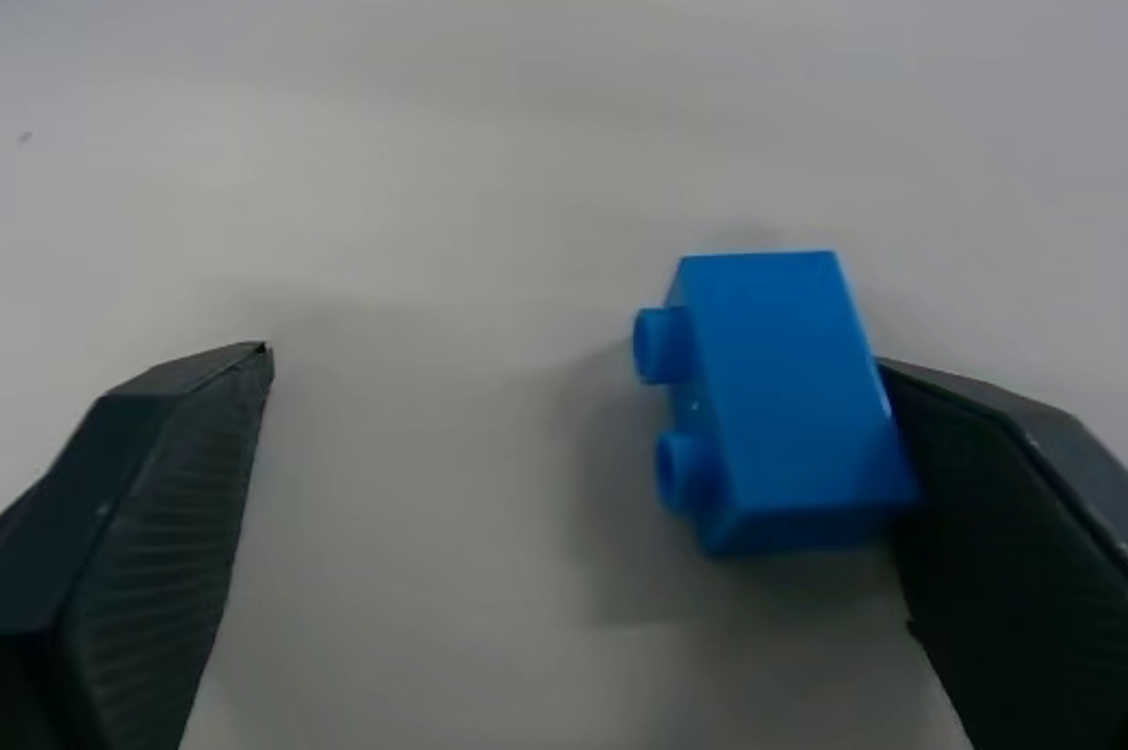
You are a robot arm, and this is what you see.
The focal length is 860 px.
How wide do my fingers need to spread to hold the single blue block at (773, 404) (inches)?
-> 0.9 in
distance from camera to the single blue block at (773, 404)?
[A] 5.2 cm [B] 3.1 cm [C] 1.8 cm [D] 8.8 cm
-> D
